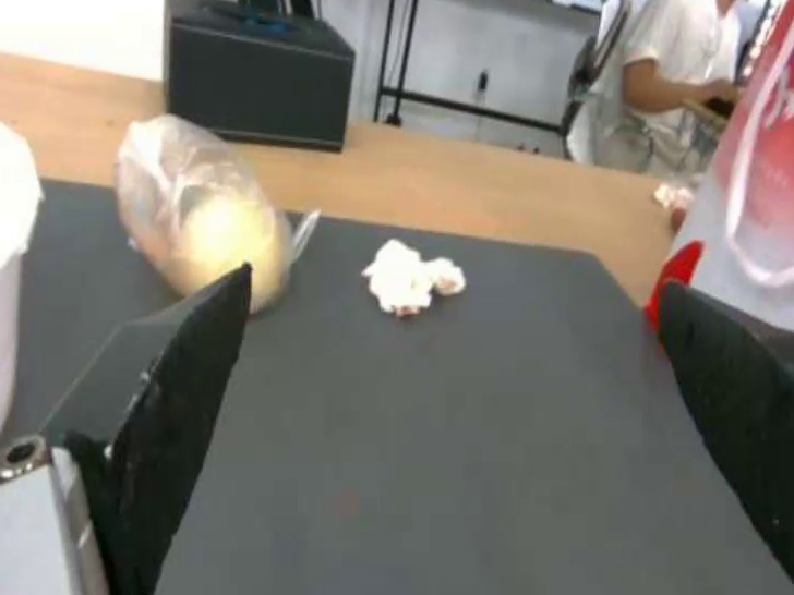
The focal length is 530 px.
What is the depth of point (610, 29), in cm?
227.7
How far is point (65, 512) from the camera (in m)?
0.07
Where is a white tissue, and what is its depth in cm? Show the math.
Position in the image: (402, 281)
Edge pixels: (395, 239), (428, 306)
Size in the image = sqrt((428 - 395)**2 + (306 - 239)**2) = 75 px
True size ~ 6.4 cm
Distance = focal length * true size / size in the image = 530 * 6.4 / 75 = 45.2 cm
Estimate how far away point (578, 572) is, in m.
0.29
